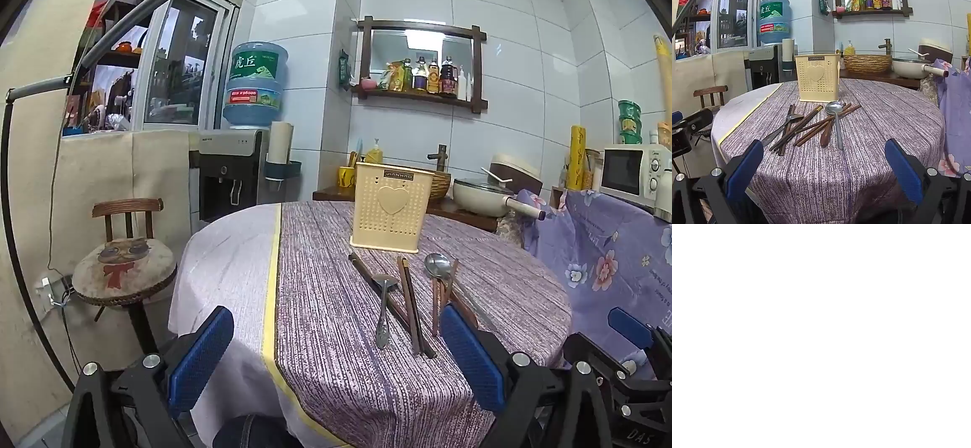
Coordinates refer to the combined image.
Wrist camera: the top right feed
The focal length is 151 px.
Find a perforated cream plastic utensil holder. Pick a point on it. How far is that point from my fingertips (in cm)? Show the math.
Where the fingertips would meet: at (825, 138), depth ≈ 12.9 cm
Perforated cream plastic utensil holder: at (817, 77), depth ≈ 47.1 cm
Forward = object depth − fingertip depth = 47.1 − 12.9 = 34.2 cm
Right of the fingertips ≈ -2.1 cm
Down from the fingertips ≈ -9.7 cm
Distance = √(forward² + right² + down²) = √(34.2² + (-2.1)² + (-9.7)²) = 35.6 cm
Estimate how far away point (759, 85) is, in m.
1.195
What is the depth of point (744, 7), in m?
1.072
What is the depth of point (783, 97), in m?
0.563
